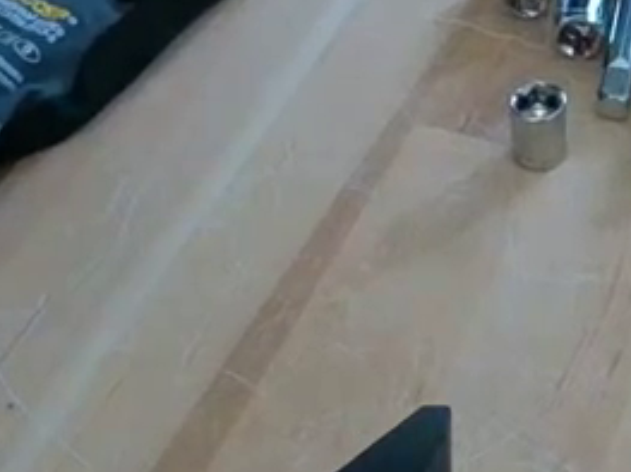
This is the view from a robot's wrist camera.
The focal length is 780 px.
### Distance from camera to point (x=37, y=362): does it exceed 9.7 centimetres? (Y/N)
Y.

